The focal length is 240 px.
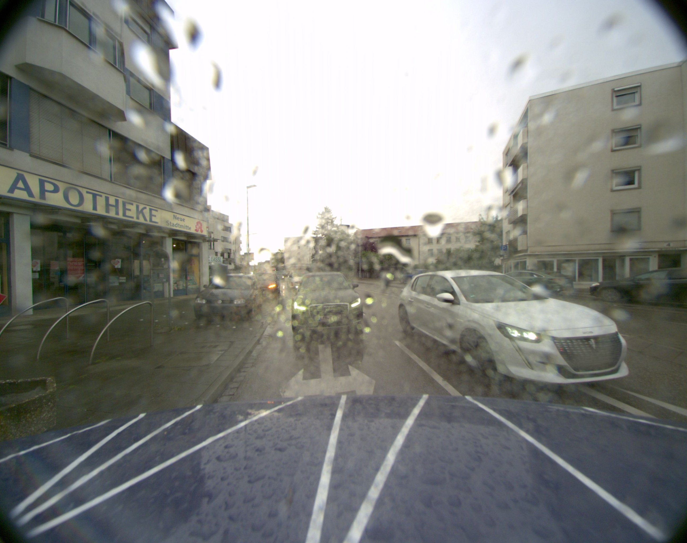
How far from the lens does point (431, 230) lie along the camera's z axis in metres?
55.0

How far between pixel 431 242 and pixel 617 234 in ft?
125

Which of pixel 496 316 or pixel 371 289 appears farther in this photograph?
pixel 371 289

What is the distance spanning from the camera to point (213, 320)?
6.97 m

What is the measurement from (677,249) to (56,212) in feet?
104

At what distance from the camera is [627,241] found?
16.3 metres

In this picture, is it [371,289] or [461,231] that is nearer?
[371,289]

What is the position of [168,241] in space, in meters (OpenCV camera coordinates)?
(-8.82, -1.65, 12.05)

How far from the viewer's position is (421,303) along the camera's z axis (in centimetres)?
489

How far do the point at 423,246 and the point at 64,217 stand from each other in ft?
177

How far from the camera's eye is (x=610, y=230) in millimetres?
16634

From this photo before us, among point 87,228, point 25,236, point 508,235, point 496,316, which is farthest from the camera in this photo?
point 508,235

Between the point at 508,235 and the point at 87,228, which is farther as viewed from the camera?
the point at 508,235

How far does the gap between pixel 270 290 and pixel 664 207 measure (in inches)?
1003

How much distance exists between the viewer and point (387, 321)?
7.63 m

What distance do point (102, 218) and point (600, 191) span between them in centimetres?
2822

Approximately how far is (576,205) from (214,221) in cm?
6395

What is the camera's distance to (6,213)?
6859 mm

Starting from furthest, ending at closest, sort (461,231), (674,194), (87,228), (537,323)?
1. (461,231)
2. (674,194)
3. (87,228)
4. (537,323)

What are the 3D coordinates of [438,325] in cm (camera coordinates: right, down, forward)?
(161, 87, 414)

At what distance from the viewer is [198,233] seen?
13.7 metres

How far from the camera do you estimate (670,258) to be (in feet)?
58.0

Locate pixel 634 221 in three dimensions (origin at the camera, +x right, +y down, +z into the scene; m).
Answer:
(19.36, -3.51, 16.13)
